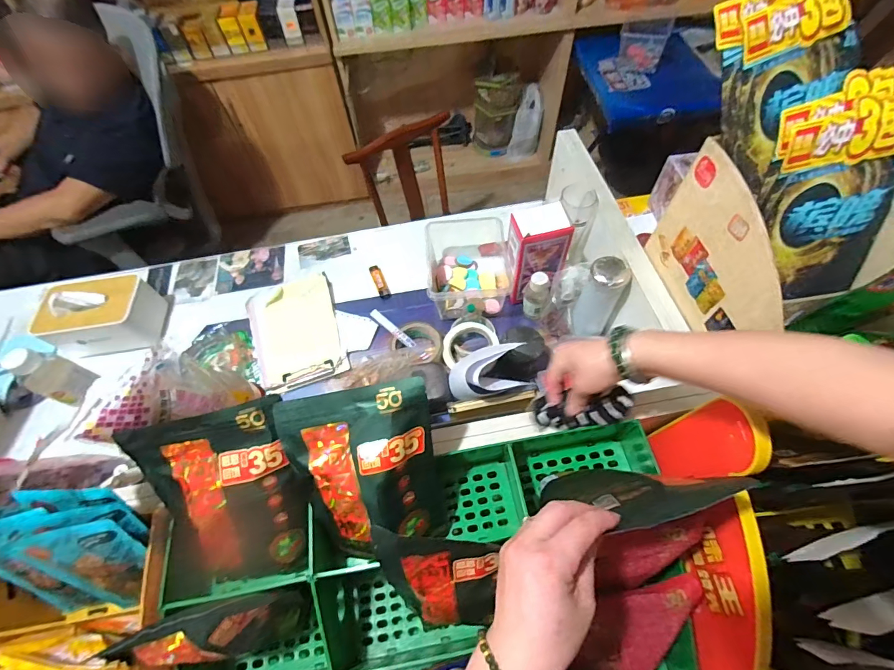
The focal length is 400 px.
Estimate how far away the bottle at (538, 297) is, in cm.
74.9
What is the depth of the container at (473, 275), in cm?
81.3
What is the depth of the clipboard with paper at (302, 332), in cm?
80.5
